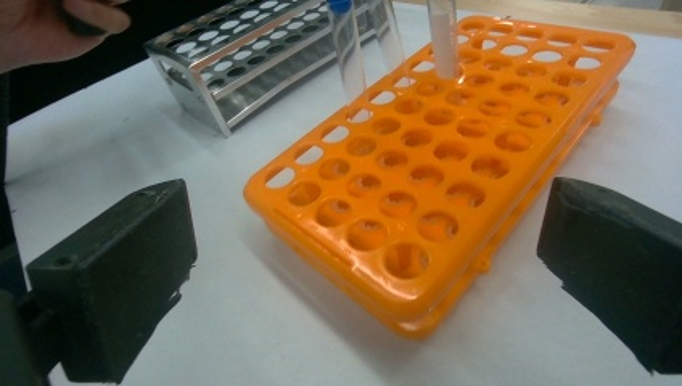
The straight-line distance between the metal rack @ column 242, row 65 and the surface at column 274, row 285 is 21.7 centimeters.
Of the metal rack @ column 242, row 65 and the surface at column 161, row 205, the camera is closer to the surface at column 161, row 205.
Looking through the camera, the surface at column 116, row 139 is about 36.8 centimeters away.
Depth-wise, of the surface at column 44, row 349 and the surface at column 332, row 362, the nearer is the surface at column 44, row 349.
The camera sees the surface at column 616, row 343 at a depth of 15.3 centimeters.
